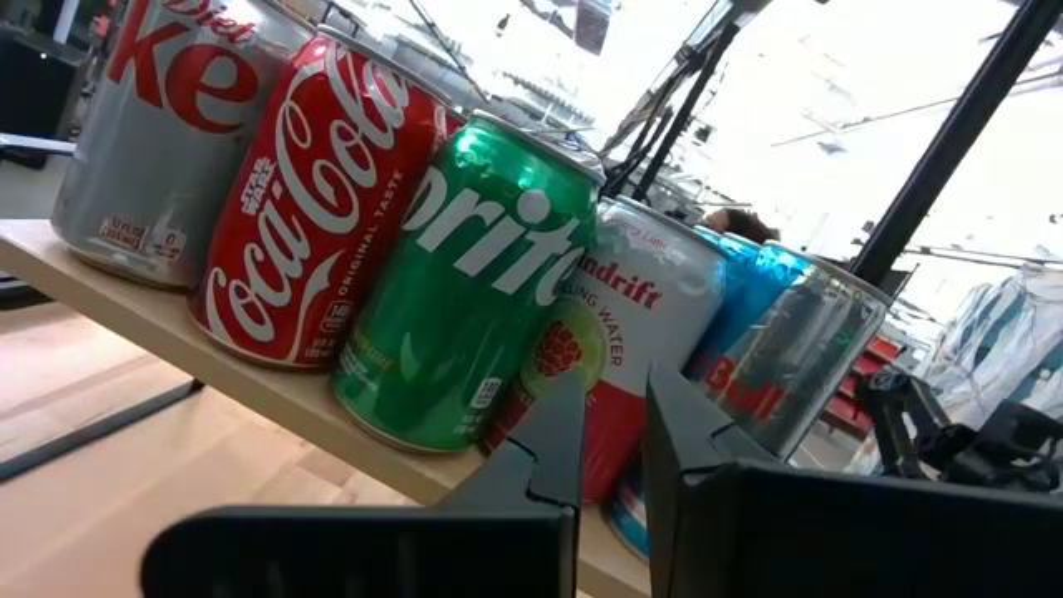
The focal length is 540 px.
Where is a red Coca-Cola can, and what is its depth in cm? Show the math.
Position in the image: (316, 198)
Opposite edges: (238, 351), (387, 61)
Span in pixels = sqrt((387 - 238)^2 + (351 - 61)^2) = 326 px
Physical span ≈ 11.8 cm
Distance from the camera = focal length * physical span / span in pixels = 540 * 11.8 / 326 = 19.5 cm
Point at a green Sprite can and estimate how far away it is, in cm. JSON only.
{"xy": [474, 284], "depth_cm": 18.6}
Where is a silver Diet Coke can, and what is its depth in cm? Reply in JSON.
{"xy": [158, 115], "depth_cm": 19.5}
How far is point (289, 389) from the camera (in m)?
0.205
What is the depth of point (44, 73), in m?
2.645
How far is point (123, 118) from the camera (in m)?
0.195
